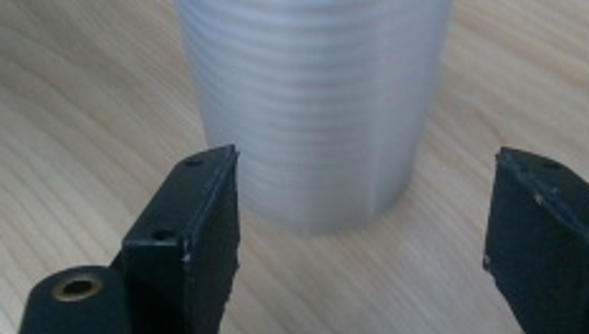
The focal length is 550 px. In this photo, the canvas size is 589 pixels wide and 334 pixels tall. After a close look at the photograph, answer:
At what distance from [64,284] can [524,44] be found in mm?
212

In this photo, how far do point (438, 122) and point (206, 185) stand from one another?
13.7cm

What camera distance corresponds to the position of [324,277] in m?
0.17

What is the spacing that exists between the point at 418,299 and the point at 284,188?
0.05 meters

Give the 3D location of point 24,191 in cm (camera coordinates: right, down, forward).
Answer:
(-9.2, 0.8, 18.9)

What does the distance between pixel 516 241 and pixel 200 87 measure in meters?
0.09

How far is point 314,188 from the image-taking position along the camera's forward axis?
0.504 feet

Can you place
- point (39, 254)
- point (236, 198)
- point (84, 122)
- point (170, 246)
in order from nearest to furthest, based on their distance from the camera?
point (170, 246) < point (236, 198) < point (39, 254) < point (84, 122)

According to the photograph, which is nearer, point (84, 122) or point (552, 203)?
point (552, 203)

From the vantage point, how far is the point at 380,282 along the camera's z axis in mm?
166

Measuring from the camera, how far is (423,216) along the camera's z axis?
17.9 cm

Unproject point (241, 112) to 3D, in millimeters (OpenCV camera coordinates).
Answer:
(-13, -13, 136)

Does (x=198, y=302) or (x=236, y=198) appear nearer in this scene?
(x=198, y=302)

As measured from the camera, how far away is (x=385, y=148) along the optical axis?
0.15 metres

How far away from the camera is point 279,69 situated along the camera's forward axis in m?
0.12

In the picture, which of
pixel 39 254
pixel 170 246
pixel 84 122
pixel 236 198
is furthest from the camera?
pixel 84 122

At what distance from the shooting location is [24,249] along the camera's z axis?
0.17 meters

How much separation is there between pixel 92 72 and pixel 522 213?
18.5 cm

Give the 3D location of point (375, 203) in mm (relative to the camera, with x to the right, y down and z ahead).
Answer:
(25, 11, 170)

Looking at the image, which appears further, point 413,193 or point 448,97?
point 448,97

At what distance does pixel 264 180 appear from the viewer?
15.6 cm

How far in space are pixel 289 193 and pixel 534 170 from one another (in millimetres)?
80

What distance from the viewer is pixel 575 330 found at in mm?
73
